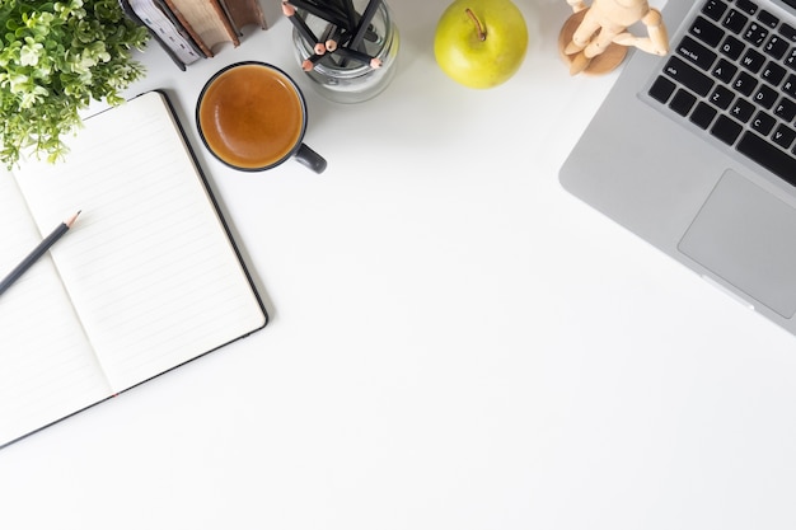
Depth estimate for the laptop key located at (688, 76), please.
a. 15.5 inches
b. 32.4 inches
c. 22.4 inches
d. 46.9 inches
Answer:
b
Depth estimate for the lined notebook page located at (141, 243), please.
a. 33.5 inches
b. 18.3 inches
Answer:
a
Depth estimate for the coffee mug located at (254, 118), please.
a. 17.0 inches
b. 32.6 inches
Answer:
b
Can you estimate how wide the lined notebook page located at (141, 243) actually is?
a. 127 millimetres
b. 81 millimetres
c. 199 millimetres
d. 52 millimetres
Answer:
a
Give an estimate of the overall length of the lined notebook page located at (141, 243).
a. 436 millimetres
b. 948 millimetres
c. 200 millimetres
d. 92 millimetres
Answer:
c
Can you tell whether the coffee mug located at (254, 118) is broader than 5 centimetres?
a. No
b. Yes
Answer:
b
